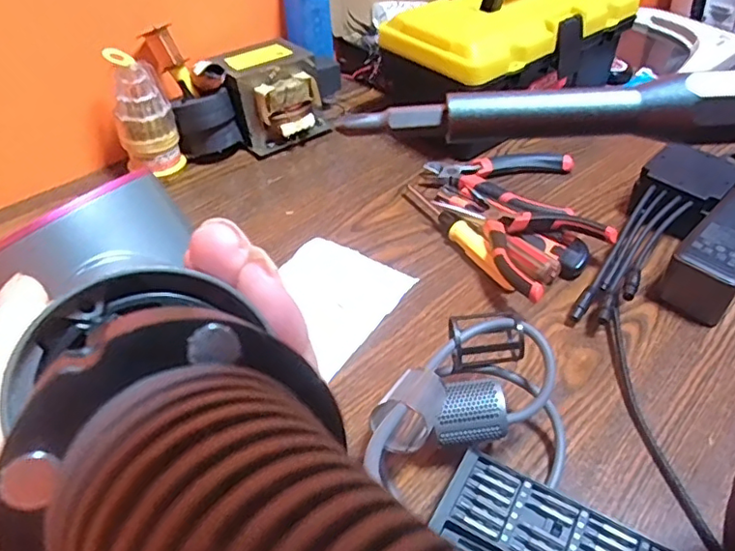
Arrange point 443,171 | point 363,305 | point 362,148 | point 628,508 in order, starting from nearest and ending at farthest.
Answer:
point 628,508 → point 363,305 → point 443,171 → point 362,148

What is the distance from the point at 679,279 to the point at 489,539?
0.833ft

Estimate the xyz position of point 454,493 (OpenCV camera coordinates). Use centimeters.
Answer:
(5.0, 12.5, 32.6)

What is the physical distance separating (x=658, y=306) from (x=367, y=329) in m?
0.232

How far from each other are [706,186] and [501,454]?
0.309 meters

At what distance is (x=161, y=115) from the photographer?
1.833ft

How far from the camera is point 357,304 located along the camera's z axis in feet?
1.516

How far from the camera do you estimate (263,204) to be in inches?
22.27

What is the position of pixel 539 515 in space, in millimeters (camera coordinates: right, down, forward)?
(97, 135, 316)

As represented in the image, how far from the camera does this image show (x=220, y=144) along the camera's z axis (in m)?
0.606

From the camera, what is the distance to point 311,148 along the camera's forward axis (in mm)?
640

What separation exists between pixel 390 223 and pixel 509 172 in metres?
0.142

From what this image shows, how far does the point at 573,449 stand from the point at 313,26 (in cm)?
52.2

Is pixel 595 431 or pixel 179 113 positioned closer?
pixel 595 431

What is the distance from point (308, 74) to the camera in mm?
611

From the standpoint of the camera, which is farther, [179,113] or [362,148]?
[362,148]

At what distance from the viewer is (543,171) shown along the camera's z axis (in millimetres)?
580

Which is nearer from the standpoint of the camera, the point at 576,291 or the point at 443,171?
the point at 576,291

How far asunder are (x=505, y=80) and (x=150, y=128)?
339 millimetres

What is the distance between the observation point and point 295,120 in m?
0.621

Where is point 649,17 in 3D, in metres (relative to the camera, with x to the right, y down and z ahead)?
(0.511, -0.468, 1.012)

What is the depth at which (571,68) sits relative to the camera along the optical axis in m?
0.619

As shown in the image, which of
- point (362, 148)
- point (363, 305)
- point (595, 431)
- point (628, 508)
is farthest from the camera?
point (362, 148)
